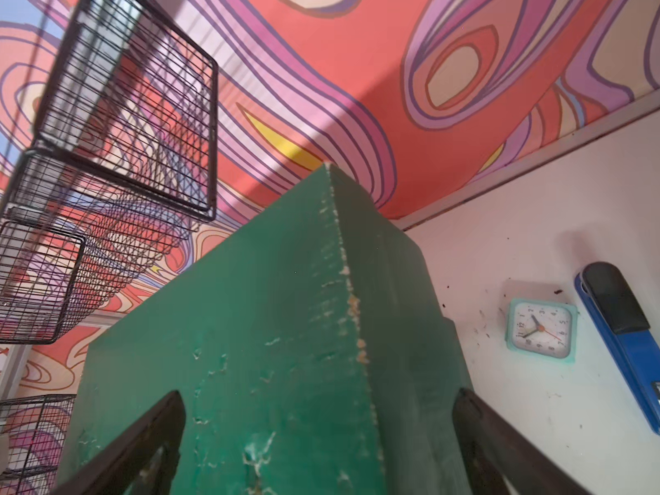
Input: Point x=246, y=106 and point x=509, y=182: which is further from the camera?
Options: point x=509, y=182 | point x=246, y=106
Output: point x=509, y=182
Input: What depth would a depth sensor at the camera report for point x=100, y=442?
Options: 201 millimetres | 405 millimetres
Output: 201 millimetres
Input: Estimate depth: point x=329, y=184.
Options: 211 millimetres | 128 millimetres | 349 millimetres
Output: 128 millimetres
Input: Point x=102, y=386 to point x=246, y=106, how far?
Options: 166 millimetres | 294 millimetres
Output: 294 millimetres
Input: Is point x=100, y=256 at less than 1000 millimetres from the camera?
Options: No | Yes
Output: Yes
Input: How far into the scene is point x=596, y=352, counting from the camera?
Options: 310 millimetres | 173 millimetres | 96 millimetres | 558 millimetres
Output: 310 millimetres
